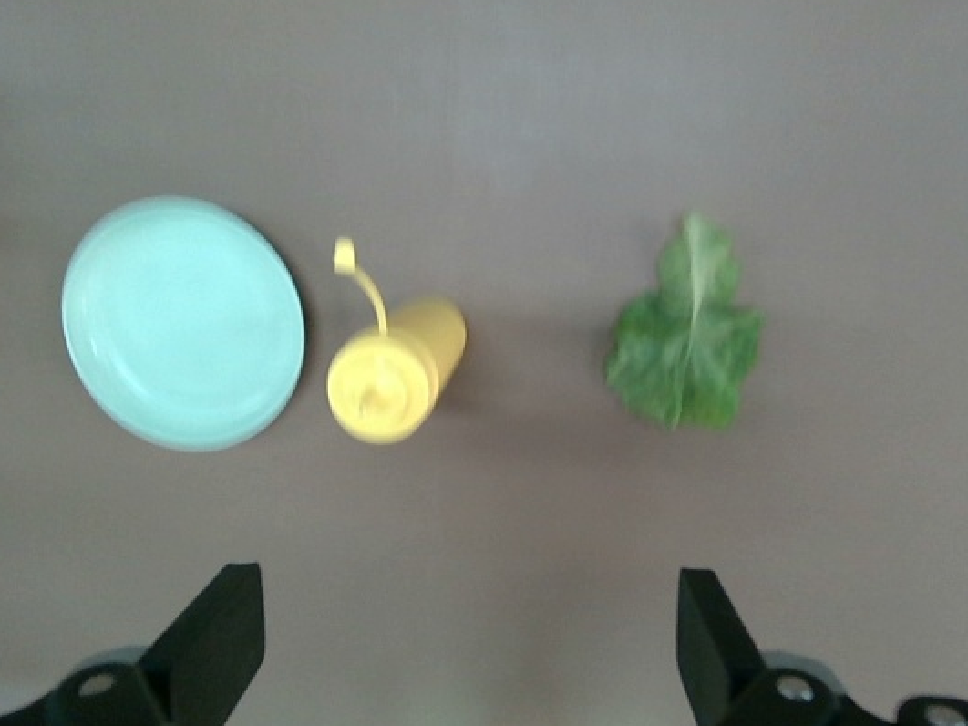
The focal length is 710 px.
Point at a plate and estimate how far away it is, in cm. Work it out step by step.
Position in the image: (181, 303)
Edge pixels: (183, 197), (183, 449)
Size in pixels = 449 - 197 = 252 px
Physical size ≈ 20.5 cm
Depth = focal length × physical size / size in pixels = 710 × 20.5 / 252 = 57.8 cm
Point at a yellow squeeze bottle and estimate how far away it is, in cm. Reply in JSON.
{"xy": [392, 371], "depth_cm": 40.4}
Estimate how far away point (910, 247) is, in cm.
54.1
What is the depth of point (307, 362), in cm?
58.6
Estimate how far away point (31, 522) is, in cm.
63.0
